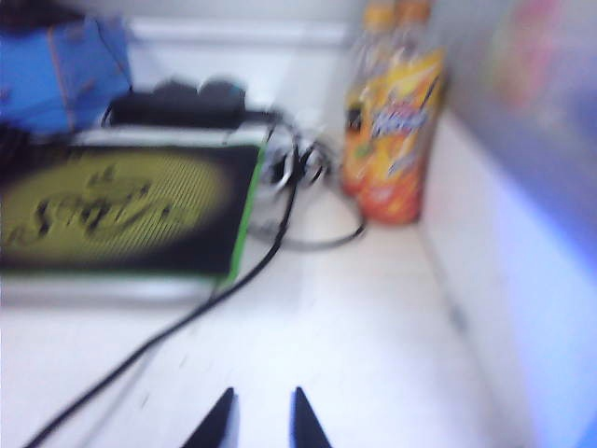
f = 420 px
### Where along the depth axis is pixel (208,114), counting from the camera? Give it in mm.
517

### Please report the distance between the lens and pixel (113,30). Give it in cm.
59.9

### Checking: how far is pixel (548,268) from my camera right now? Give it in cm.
23.1

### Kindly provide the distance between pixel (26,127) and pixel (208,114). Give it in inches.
8.5

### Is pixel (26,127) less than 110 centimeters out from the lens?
Yes

